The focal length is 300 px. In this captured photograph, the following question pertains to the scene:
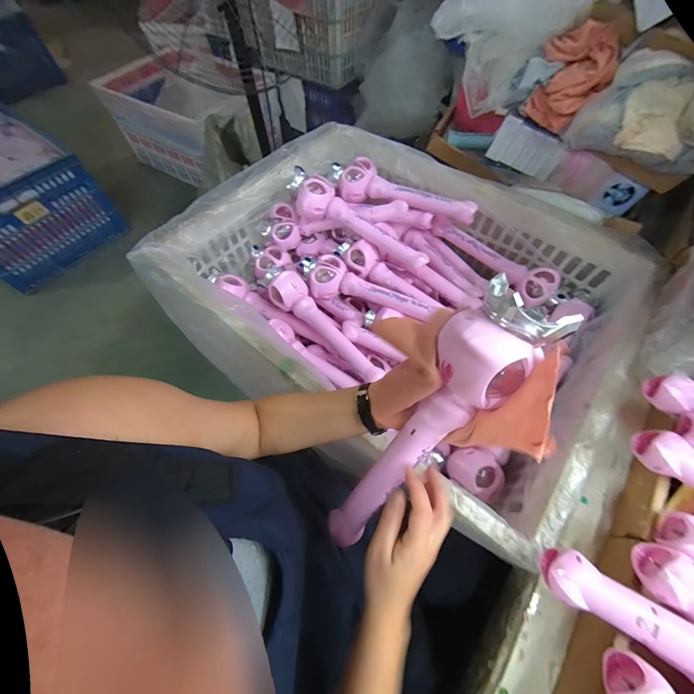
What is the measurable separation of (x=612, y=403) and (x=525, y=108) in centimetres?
59.4

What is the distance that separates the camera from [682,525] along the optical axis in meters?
0.32

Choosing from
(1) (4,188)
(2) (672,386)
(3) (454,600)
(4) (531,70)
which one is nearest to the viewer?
(2) (672,386)

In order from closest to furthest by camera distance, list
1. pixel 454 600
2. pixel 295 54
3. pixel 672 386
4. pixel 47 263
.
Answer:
pixel 672 386, pixel 454 600, pixel 47 263, pixel 295 54

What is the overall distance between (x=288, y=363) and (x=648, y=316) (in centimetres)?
60.3

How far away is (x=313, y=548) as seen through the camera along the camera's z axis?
41.9cm

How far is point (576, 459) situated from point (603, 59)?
689mm

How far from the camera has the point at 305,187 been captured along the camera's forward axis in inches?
25.86

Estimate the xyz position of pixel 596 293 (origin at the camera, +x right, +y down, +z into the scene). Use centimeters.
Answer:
(55.8, -12.0, 66.5)

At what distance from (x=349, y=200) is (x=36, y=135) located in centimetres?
149.8

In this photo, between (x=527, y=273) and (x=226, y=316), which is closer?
(x=226, y=316)

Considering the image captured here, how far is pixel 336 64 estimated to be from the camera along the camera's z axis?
5.004 feet

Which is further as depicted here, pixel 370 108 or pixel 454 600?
pixel 370 108

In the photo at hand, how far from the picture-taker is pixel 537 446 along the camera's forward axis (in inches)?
8.68

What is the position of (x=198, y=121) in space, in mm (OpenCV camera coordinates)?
(-666, -1009, 1326)

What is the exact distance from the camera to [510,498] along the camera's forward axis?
46.4cm

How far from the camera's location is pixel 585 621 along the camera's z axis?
0.34 meters

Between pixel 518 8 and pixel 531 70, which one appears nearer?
pixel 518 8

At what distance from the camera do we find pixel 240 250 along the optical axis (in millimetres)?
750

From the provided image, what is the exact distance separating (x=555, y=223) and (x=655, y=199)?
1.032ft

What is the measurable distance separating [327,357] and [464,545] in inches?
16.87

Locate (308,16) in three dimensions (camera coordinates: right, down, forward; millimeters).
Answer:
(-183, -1580, 1417)

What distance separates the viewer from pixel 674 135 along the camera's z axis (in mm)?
484
